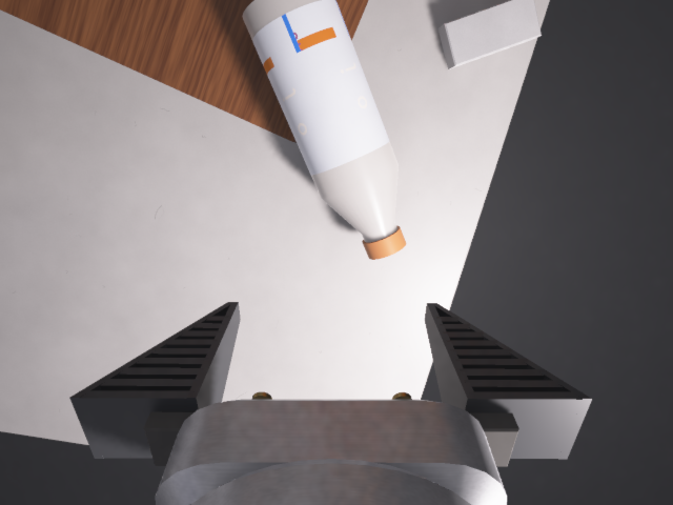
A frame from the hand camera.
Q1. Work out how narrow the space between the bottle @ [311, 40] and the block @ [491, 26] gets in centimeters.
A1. 6.6

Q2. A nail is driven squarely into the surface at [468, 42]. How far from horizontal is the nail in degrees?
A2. 90

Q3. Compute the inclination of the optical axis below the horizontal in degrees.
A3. 75

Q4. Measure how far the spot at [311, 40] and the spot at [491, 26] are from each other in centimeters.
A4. 13.5

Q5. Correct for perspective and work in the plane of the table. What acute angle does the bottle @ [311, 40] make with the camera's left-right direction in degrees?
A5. 67

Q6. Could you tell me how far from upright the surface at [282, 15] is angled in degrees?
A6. 76

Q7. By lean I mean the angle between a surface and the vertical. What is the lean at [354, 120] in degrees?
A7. 71

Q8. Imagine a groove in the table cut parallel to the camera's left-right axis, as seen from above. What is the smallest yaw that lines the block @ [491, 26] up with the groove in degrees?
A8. 19

